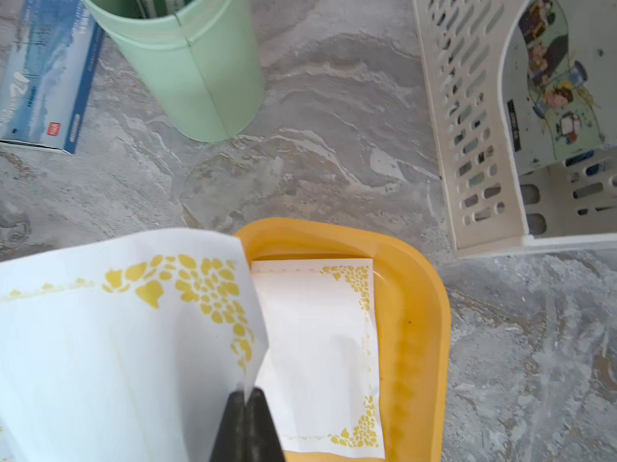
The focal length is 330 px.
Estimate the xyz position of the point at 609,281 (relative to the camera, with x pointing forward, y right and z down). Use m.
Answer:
(0.310, 0.232, 0.036)

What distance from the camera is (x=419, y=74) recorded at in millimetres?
336

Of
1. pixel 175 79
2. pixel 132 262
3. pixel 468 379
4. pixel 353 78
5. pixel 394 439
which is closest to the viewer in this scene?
pixel 132 262

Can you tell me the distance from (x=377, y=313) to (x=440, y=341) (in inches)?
2.50

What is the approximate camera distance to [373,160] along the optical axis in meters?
0.32

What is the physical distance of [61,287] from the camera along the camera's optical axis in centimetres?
7.9

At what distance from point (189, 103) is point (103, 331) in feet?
0.68

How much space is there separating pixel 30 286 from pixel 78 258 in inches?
0.65

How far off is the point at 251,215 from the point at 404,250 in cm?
14.1

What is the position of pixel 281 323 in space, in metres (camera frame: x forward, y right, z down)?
(0.285, -0.026, 0.074)

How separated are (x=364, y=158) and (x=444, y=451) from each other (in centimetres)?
23.5

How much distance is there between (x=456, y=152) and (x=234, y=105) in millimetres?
188

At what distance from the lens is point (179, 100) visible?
0.789ft

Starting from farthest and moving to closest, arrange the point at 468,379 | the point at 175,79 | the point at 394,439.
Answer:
the point at 468,379
the point at 394,439
the point at 175,79

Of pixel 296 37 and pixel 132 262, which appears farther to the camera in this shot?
pixel 296 37

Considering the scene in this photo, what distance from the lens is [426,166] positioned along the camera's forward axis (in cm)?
32.1

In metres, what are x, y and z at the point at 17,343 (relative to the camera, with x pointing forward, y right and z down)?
(0.079, -0.081, 0.029)

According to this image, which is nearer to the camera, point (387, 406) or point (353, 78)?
point (387, 406)

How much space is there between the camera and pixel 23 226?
304 millimetres

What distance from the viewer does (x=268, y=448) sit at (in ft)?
0.23

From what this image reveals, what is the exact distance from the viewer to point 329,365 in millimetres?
282

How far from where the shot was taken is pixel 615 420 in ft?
0.97

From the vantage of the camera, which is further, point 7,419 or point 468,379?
point 468,379
